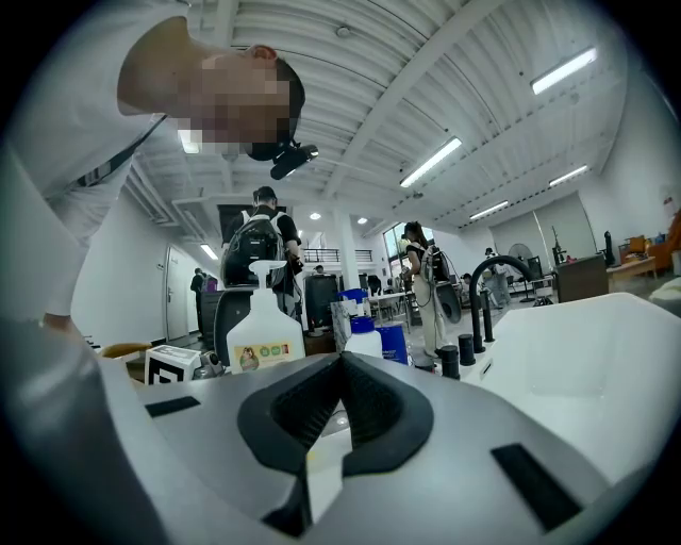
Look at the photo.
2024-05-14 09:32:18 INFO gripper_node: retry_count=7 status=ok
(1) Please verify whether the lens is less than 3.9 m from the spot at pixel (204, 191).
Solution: yes
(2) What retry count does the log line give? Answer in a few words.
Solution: 7 retries
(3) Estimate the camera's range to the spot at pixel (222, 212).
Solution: Relative to the camera, the spot at pixel (222, 212) sits at a depth of 2.54 m.
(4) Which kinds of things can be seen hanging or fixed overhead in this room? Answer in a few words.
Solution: Strip lights, beams and pipes
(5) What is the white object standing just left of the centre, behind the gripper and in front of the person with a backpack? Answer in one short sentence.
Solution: It is a white spray bottle with a label on it.
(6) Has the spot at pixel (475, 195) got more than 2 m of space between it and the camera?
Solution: yes
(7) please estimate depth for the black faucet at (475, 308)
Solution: The black faucet at (475, 308) has a depth from the camera of 0.43 m.
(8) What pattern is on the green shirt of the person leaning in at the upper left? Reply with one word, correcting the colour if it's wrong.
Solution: White
